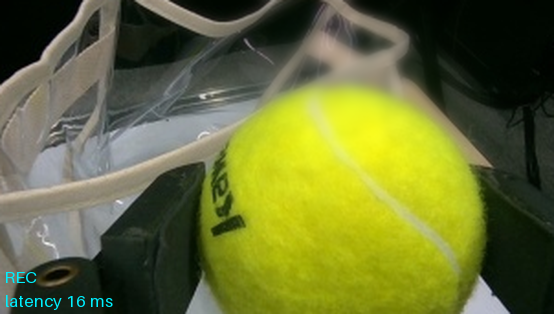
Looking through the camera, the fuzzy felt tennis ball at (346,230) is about 7 centimetres away.
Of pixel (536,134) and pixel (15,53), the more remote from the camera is pixel (536,134).
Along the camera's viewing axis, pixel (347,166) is 7 centimetres out.
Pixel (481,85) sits 152 centimetres from the camera.
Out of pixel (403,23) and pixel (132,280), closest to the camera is pixel (132,280).
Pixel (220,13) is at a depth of 129 centimetres.
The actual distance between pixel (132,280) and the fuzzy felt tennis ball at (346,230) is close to 4 centimetres.
